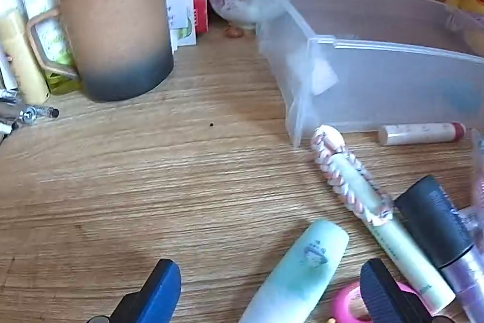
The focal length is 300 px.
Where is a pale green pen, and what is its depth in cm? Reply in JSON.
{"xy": [398, 242], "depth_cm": 14.1}
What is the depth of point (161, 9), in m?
0.195
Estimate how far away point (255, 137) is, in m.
0.203
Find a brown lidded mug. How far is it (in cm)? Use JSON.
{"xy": [115, 27], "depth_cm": 17.2}
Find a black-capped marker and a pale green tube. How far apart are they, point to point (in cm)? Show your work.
Black-capped marker: at (442, 232), depth ≈ 12.8 cm
Pale green tube: at (296, 286), depth ≈ 12.5 cm
Difference in the image plane ≈ 7.5 cm
Depth difference = 12.8 − 12.5 = 0.3 cm
Straight-line distance = √(difference in the image plane² + depth difference²) = √(7.5² + 0.3²) = 7.5 cm
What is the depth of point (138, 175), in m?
0.176
